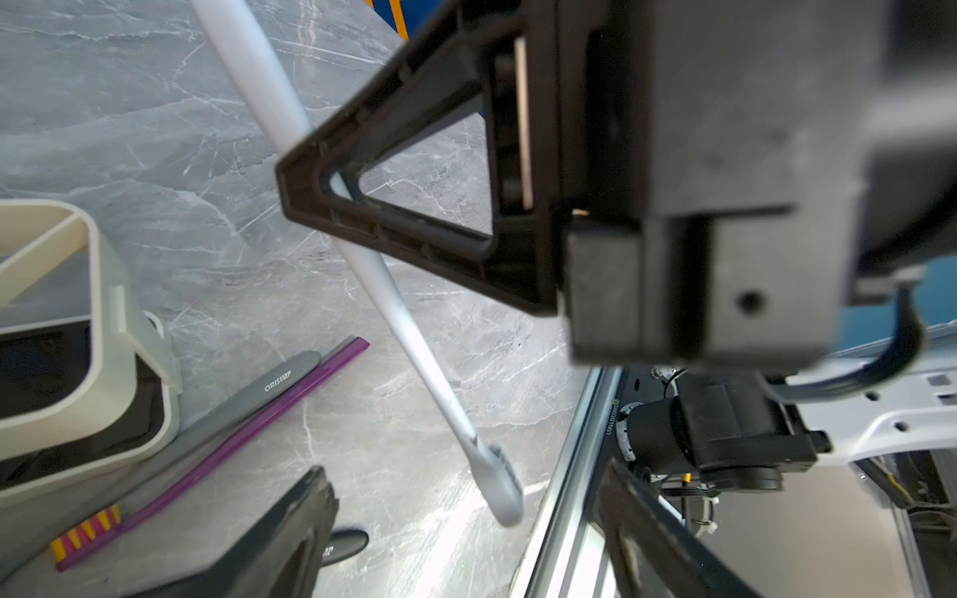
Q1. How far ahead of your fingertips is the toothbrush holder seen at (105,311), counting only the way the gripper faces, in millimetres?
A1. That'd be 47 millimetres.

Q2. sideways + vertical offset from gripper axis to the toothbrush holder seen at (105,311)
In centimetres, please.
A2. You'd move 13.6 centimetres to the left and 2.6 centimetres up.

